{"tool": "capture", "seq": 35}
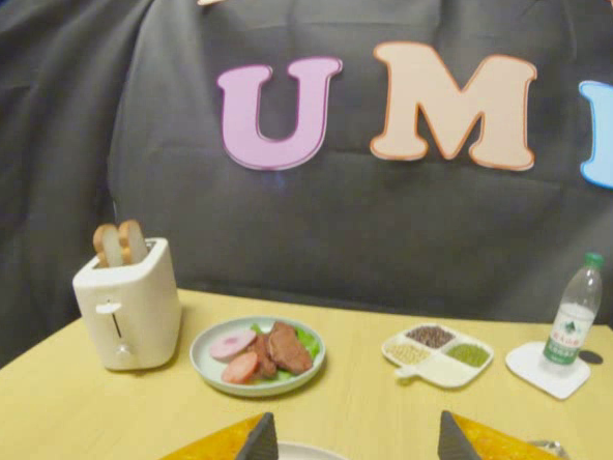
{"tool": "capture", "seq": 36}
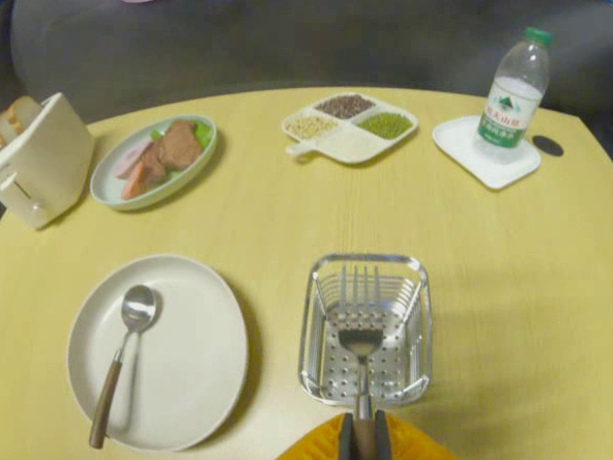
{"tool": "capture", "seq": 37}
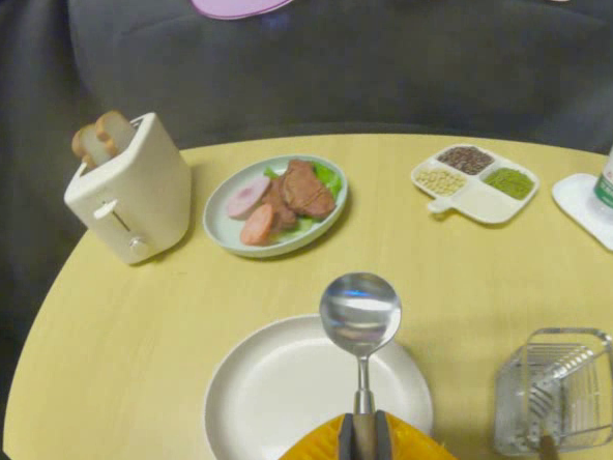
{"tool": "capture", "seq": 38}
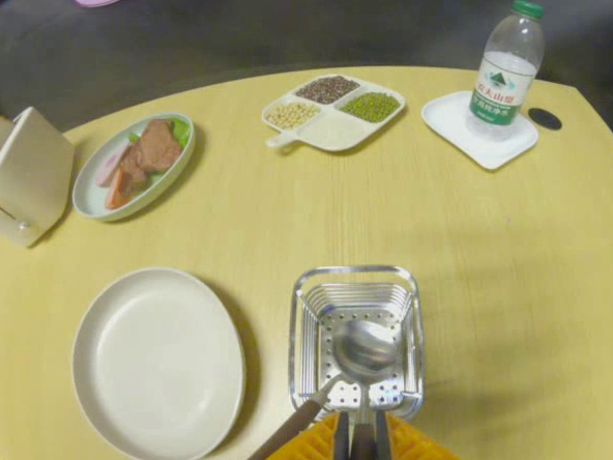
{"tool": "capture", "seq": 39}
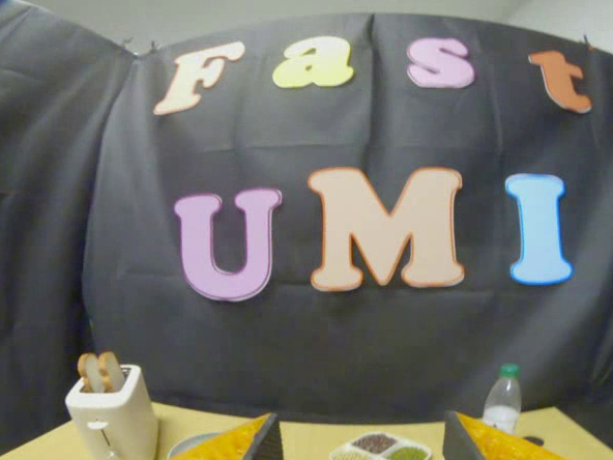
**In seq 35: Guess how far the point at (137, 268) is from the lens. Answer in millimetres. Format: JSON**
{"estimate_mm": 446}

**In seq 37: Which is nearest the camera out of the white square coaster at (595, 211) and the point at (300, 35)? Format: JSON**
{"estimate": "white square coaster at (595, 211)"}

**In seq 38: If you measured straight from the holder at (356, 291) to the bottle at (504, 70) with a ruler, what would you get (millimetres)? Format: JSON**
{"estimate_mm": 302}

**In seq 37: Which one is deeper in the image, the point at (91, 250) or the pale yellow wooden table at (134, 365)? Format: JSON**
{"estimate": "point at (91, 250)"}

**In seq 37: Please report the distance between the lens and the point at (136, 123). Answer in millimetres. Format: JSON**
{"estimate_mm": 496}

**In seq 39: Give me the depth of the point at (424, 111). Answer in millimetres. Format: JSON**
{"estimate_mm": 778}

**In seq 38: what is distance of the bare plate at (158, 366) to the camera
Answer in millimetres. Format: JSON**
{"estimate_mm": 286}

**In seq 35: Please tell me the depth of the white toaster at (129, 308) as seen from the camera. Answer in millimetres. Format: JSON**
{"estimate_mm": 409}

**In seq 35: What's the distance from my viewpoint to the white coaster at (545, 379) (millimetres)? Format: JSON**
{"estimate_mm": 369}

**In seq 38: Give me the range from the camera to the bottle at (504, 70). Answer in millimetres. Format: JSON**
{"estimate_mm": 276}

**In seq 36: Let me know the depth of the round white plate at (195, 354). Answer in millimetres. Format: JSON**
{"estimate_mm": 281}

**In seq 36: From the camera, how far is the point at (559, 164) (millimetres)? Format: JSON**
{"estimate_mm": 397}

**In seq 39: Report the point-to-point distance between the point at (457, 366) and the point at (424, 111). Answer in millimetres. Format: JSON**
{"estimate_mm": 723}

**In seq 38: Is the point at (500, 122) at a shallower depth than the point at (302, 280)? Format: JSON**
{"estimate": false}

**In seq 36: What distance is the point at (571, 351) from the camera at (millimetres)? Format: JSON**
{"estimate_mm": 231}

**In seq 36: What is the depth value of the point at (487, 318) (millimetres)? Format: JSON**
{"estimate_mm": 271}

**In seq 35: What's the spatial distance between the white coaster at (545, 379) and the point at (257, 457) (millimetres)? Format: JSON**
{"estimate_mm": 492}

